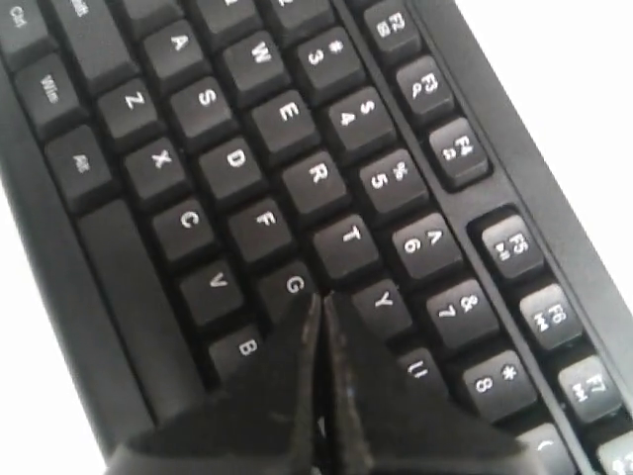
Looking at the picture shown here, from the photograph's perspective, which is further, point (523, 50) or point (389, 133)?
point (523, 50)

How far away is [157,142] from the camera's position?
0.138 meters

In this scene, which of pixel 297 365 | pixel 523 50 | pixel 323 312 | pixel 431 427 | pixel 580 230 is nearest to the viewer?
pixel 431 427

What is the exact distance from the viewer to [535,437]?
0.120 meters

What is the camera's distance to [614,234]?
0.479ft

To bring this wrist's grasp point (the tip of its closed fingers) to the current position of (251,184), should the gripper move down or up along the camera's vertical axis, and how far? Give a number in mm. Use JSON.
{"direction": "up", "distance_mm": 43}

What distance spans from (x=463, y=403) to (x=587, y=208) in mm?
71

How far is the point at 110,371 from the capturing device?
0.135m

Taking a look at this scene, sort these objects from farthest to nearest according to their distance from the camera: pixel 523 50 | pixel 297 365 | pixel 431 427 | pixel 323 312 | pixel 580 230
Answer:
pixel 523 50
pixel 580 230
pixel 323 312
pixel 297 365
pixel 431 427

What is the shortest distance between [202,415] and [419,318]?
0.076m

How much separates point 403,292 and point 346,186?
0.032 m

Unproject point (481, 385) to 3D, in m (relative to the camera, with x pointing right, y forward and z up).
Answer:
(0.041, 0.122, -0.042)

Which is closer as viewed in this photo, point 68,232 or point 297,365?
point 297,365

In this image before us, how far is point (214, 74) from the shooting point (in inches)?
5.52

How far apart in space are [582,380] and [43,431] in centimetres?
15.3

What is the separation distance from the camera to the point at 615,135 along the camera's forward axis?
15.0cm

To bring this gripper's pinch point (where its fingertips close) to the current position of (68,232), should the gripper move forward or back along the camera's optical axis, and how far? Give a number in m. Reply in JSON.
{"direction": "forward", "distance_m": 0.020}

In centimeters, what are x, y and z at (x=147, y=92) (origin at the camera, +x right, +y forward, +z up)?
(-4.8, 13.9, 3.6)

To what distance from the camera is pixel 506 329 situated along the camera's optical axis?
0.125 meters

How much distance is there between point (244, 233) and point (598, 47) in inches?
4.84

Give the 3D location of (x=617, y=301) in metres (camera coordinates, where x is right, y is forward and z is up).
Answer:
(0.076, 0.124, -0.021)

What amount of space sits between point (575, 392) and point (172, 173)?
0.386 feet

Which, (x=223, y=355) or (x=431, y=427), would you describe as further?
(x=223, y=355)

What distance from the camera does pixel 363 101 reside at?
132 millimetres

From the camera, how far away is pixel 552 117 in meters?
0.151

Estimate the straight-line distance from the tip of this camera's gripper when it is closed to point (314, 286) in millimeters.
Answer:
18

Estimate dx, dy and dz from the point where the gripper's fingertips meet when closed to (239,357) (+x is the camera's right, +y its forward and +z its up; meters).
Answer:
(-0.022, 0.010, -0.004)
